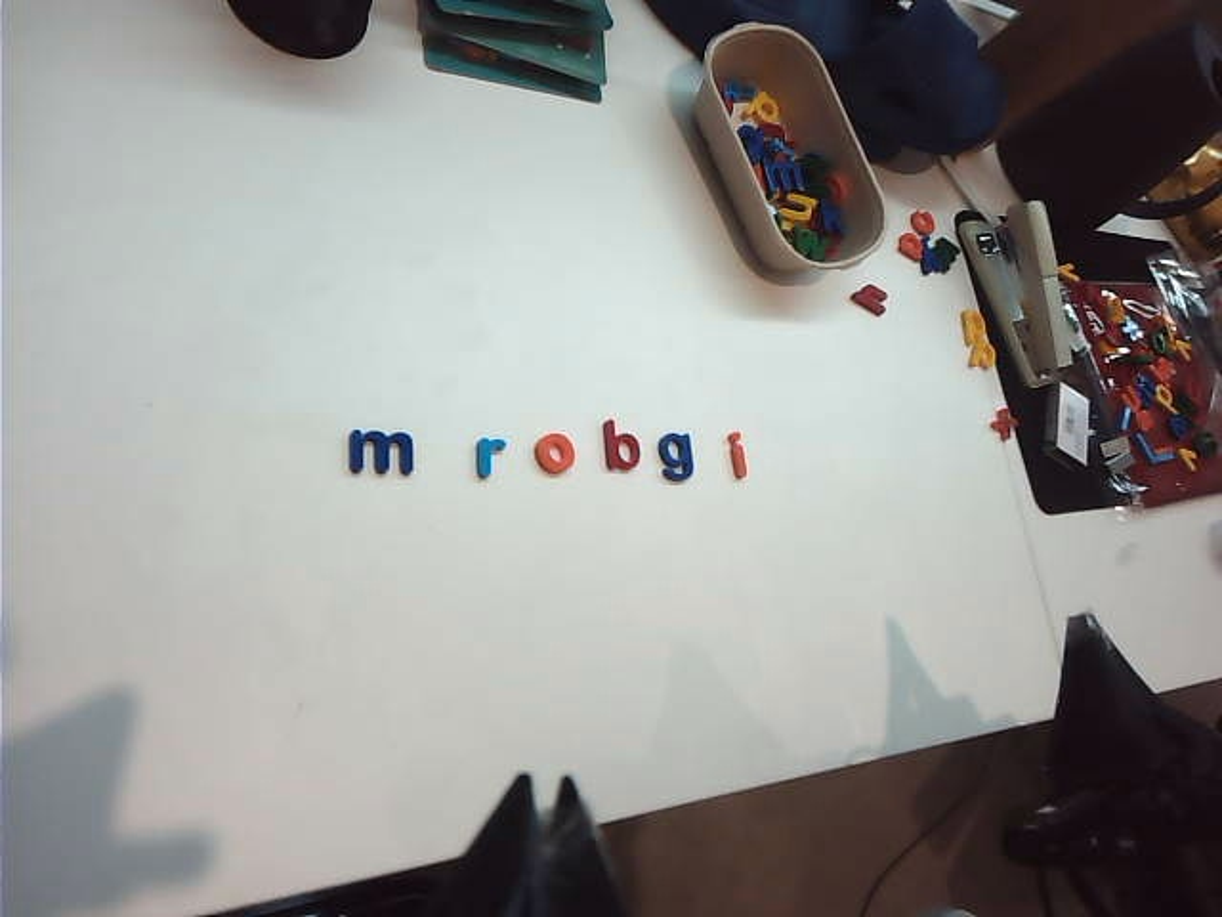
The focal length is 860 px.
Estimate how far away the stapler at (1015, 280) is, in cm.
77.2
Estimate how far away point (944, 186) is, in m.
0.800
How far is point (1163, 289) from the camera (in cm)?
91.1
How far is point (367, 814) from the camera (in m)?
0.424
